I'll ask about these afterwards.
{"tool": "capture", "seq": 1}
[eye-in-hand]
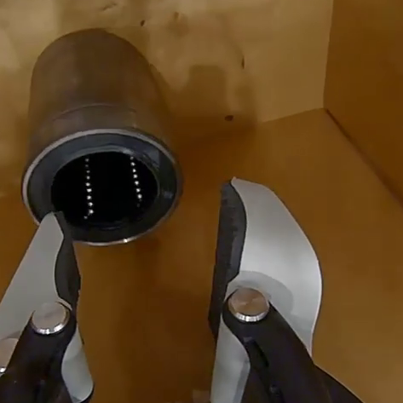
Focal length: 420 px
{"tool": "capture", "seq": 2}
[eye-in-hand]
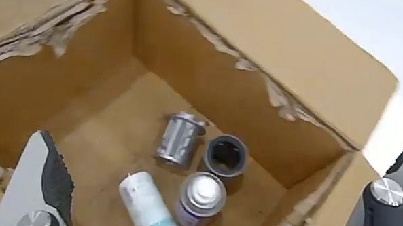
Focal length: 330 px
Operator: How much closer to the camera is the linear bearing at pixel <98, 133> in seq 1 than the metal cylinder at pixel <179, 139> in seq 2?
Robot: 0.268 m.
